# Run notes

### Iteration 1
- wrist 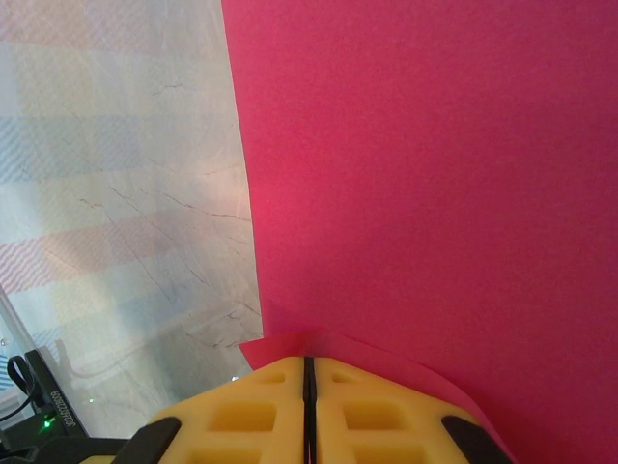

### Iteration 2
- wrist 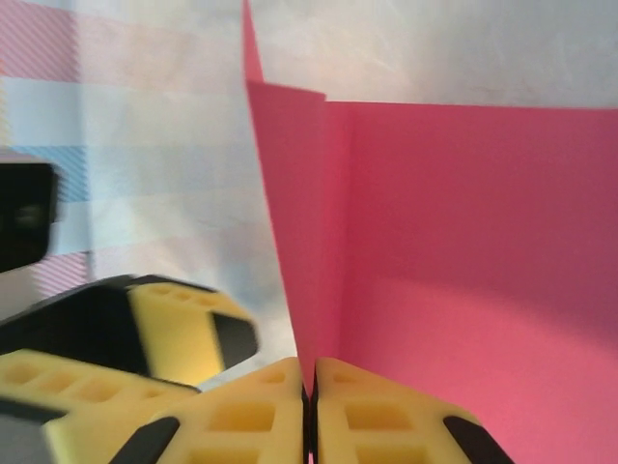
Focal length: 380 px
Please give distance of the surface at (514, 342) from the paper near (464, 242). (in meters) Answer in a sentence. A string stretched from the surface at (514, 342) to the paper near (464, 242) would measure 0.031 metres.
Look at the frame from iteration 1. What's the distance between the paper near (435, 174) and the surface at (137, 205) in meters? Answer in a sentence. The Euclidean distance from the paper near (435, 174) to the surface at (137, 205) measures 0.116 metres.
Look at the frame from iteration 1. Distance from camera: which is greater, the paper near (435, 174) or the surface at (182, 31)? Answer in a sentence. Of the pair the paper near (435, 174) and the surface at (182, 31), the one farther out is the surface at (182, 31).
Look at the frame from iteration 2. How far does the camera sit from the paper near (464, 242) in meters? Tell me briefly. The depth at the paper near (464, 242) is 0.109 metres.
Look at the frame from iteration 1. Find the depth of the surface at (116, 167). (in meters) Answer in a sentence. The estimated depth of the surface at (116, 167) from the camera is 0.147 metres.
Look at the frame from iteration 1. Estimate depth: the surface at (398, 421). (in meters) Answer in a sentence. The surface at (398, 421) lies at roughly 0.068 metres from the camera.
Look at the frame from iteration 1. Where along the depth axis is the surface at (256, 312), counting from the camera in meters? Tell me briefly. The surface at (256, 312) is at a depth of 0.106 metres.
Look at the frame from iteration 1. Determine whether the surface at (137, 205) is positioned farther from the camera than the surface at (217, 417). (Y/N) Y
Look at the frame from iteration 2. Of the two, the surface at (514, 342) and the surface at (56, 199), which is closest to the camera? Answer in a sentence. Between the surface at (514, 342) and the surface at (56, 199), the one that comes first in depth is the surface at (514, 342).
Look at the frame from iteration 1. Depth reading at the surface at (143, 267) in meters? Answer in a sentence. The surface at (143, 267) lies at roughly 0.152 metres from the camera.
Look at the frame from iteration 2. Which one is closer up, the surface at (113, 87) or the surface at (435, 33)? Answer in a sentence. When the surface at (113, 87) and the surface at (435, 33) are compared by distance to the camera, the closer is the surface at (435, 33).
